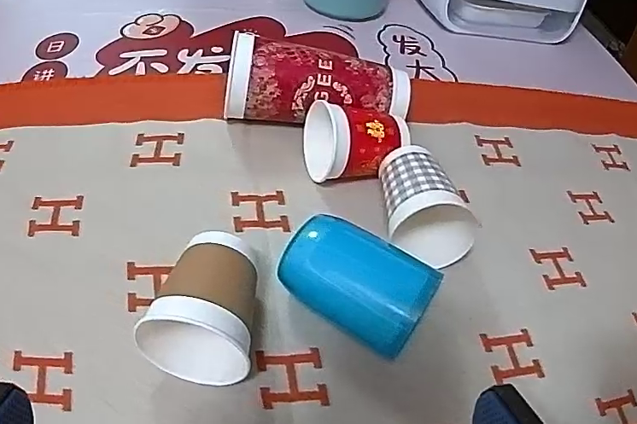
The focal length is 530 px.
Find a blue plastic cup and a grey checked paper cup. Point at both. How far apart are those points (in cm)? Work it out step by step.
Blue plastic cup: at (355, 285), depth: about 34.5 cm
Grey checked paper cup: at (425, 205), depth: about 37.1 cm
Difference in the image plane: about 8.1 cm
Depth difference = 37.1 - 34.5 = 2.6 cm
Total distance = sqrt(difference in the image plane^2 + depth difference^2) = sqrt(8.1^2 + 2.6^2) = 8.5 cm
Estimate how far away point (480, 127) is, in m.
0.542
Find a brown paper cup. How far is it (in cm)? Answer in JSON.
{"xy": [201, 305], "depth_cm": 31.6}
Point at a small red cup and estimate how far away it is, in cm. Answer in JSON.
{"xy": [353, 141], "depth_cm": 43.0}
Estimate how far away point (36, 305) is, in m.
0.385
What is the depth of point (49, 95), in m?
0.545
